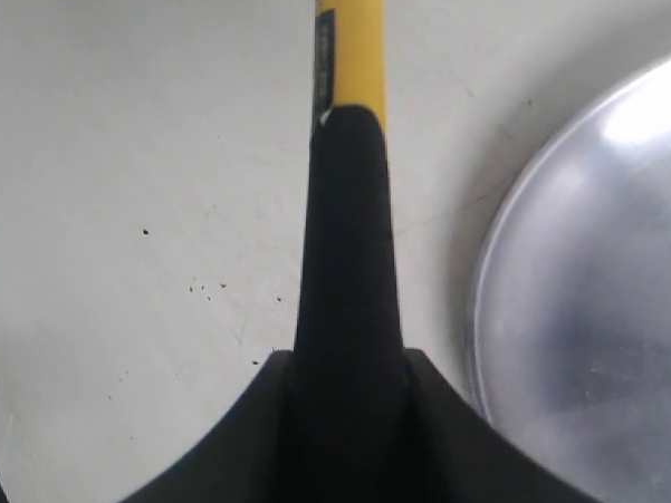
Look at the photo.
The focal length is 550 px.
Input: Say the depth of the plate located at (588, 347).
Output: About 20.3 cm
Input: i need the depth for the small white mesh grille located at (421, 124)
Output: I don't see the small white mesh grille anywhere in the frame.
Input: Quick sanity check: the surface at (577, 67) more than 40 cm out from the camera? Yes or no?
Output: No
